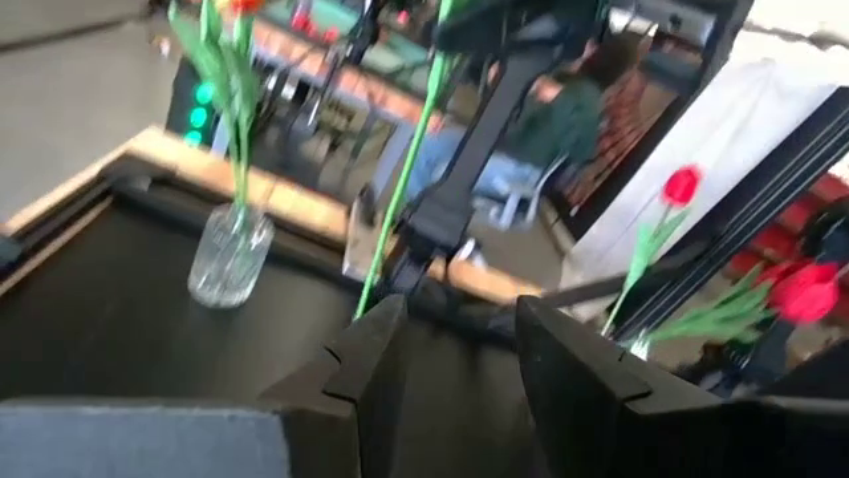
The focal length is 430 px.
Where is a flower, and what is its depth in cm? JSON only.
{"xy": [682, 183], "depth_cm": 47.6}
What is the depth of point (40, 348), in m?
0.33
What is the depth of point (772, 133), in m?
2.19
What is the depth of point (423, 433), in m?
0.44
